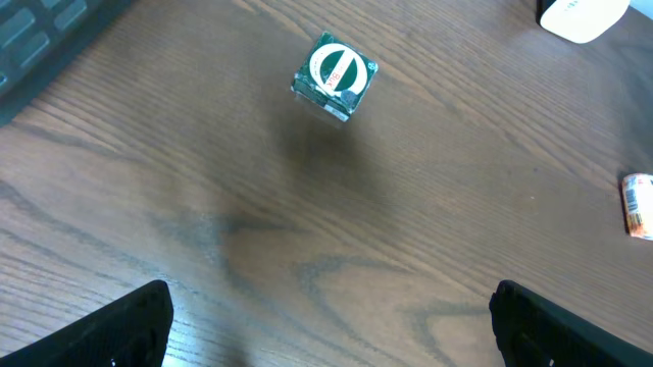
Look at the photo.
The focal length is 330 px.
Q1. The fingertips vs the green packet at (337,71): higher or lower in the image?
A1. lower

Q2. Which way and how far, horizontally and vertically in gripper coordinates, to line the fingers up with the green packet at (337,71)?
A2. right: 0.8 centimetres / up: 3.1 centimetres

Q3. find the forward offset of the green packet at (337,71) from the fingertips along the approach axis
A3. 25.0 centimetres

